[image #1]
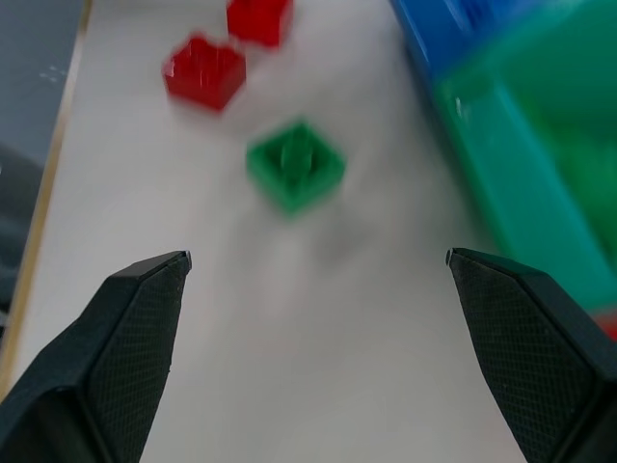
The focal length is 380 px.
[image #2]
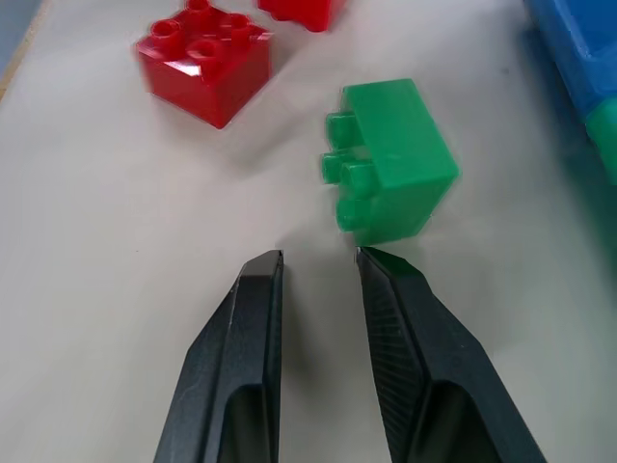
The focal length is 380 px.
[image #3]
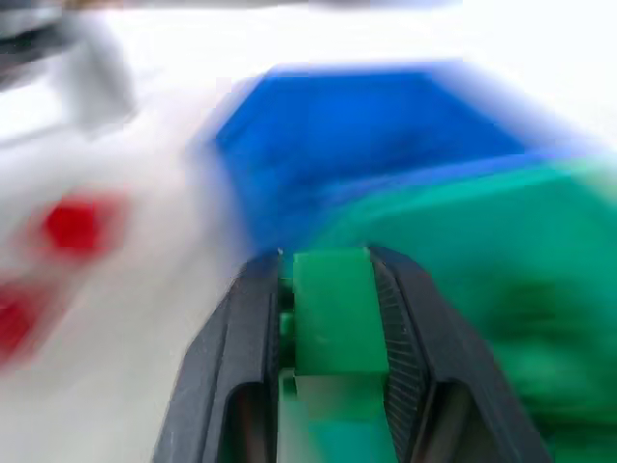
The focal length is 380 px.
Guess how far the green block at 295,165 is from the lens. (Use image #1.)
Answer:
0.189 m
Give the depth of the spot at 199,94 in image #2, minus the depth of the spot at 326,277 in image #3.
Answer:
0.029 m
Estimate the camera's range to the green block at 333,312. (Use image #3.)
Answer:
0.078 m
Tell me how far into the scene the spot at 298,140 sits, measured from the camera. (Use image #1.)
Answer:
0.196 m
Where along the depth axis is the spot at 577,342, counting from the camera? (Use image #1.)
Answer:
0.060 m
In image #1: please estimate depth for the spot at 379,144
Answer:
0.218 m
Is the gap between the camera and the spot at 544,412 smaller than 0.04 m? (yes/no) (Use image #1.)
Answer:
no
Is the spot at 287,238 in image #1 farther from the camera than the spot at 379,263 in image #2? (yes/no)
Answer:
yes
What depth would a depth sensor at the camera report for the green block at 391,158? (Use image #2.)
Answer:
0.088 m
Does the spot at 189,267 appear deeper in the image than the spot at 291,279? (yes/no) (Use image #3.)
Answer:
yes
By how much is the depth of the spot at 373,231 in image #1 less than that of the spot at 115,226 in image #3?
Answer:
0.058 m
